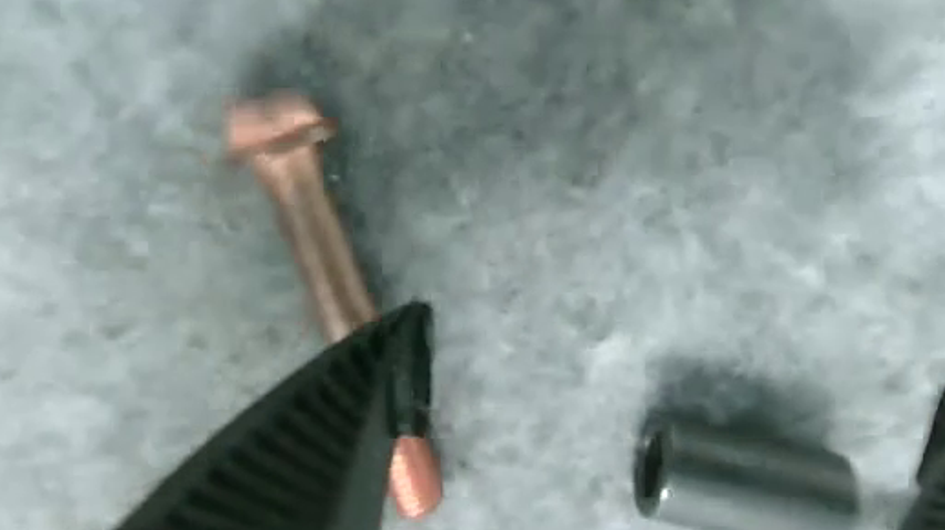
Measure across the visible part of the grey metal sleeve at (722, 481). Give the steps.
Physical span ≈ 3.8 cm
Edge pixels: (636, 463), (858, 511)
Span in the image = sqrt((858 - 636)^2 + (511 - 463)^2) = 227 px
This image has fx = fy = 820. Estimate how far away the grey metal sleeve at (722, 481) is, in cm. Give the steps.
Distance from the camera = focal length * physical span / span in the image = 820 * 3.8 / 227 = 13.7 cm
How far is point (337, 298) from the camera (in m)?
0.131
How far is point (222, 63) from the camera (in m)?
0.129
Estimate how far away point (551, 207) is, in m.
0.135
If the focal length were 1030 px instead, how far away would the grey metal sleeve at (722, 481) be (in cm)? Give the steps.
Distance from the camera = focal length * physical span / span in the image = 1030 * 3.8 / 227 = 17.2 cm
